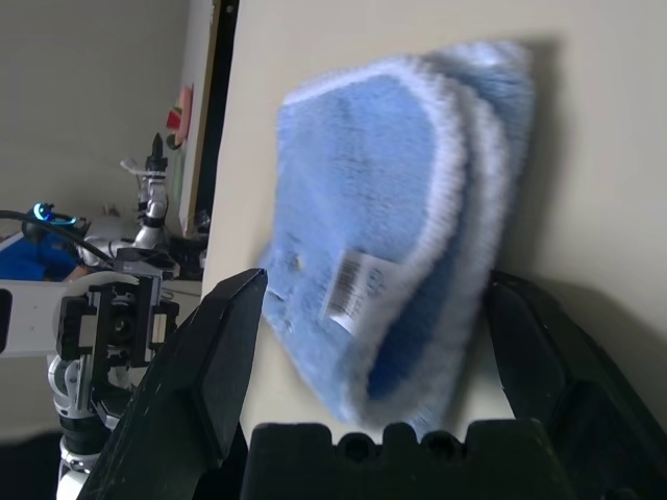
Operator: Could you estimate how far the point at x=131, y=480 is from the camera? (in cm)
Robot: 6.1 centimeters
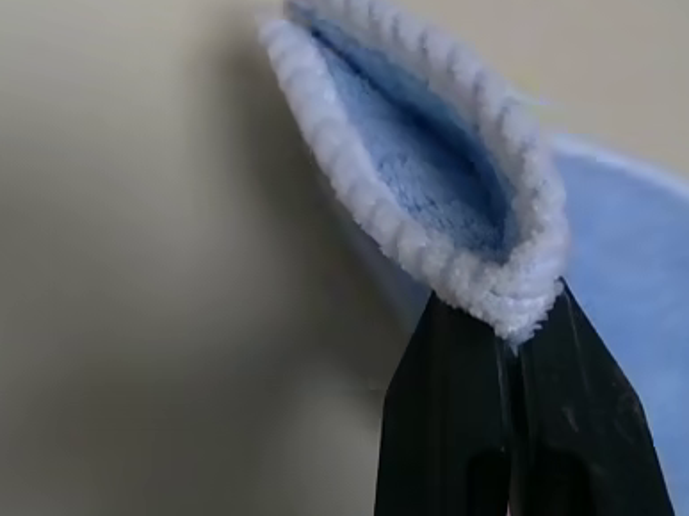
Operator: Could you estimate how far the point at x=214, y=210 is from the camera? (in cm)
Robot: 17.8 centimeters
